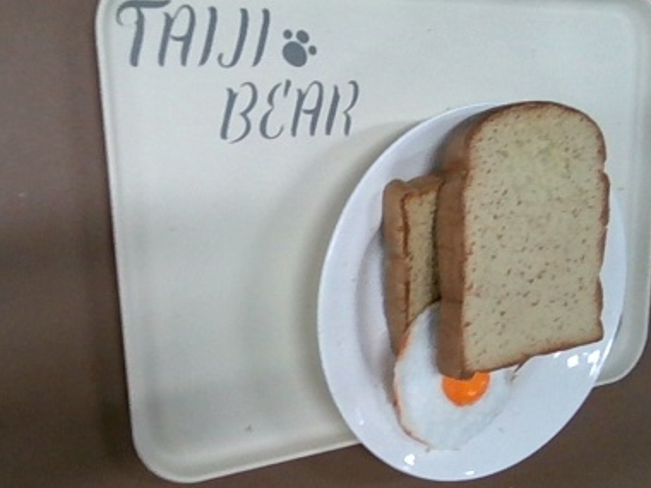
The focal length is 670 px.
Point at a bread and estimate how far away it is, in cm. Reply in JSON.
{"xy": [523, 201], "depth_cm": 35.2}
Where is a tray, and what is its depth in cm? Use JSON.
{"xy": [259, 84], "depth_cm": 34.8}
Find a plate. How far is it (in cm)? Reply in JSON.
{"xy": [552, 384], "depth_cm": 42.9}
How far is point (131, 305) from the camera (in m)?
0.338
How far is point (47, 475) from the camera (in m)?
0.336
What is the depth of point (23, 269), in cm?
31.7
